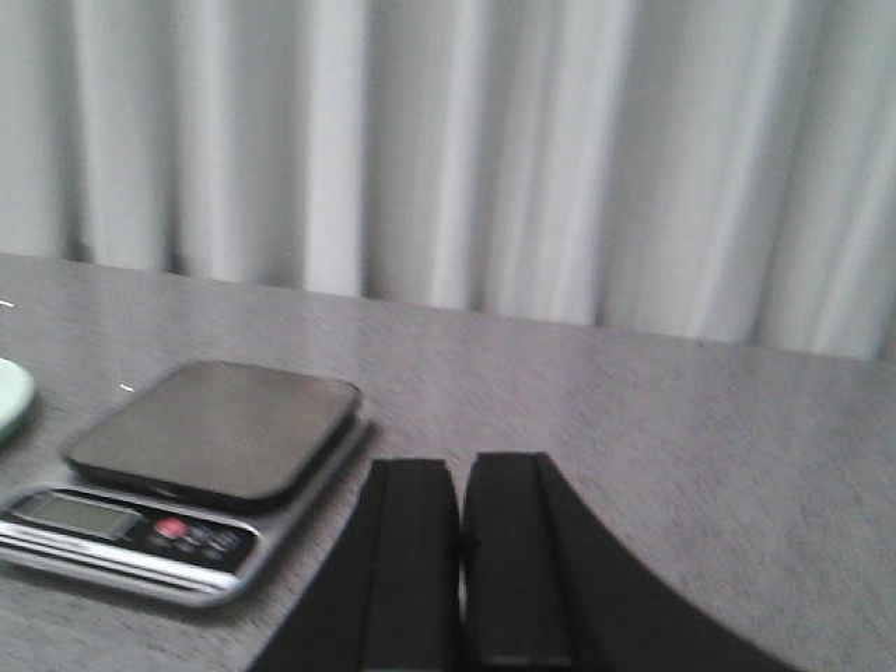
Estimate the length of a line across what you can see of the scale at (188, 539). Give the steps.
Physical size ≈ 19.5 cm
Opposite edges: (84, 578), (323, 379)
Size in pixels = √((323 - 84)² + (578 - 379)²) = 311 px
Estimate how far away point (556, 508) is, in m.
0.09
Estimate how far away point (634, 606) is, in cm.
7.0
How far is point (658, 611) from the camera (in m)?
0.07
